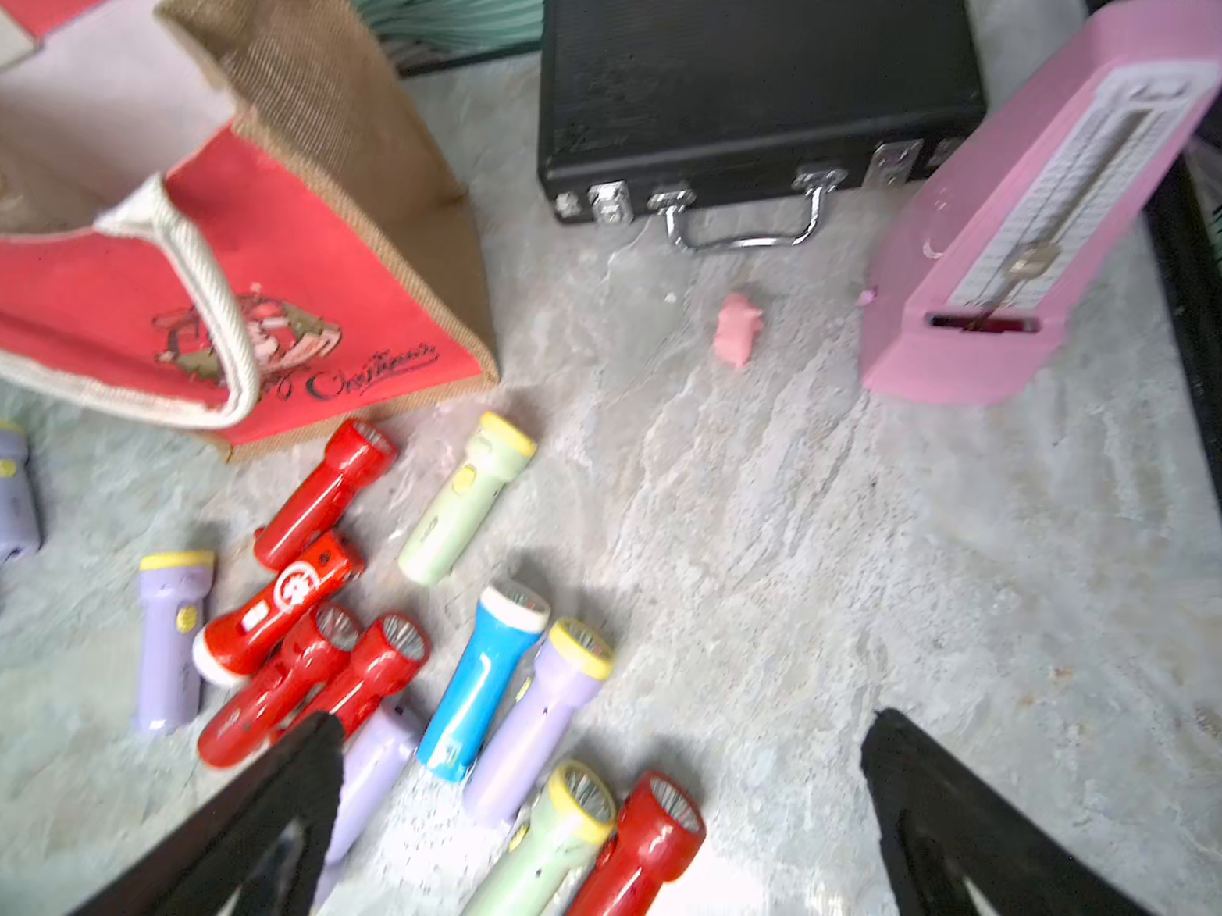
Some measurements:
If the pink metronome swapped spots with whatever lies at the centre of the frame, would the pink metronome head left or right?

Left.

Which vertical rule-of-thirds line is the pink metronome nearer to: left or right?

Right.

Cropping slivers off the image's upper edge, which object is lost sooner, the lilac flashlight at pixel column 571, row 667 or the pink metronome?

The pink metronome.

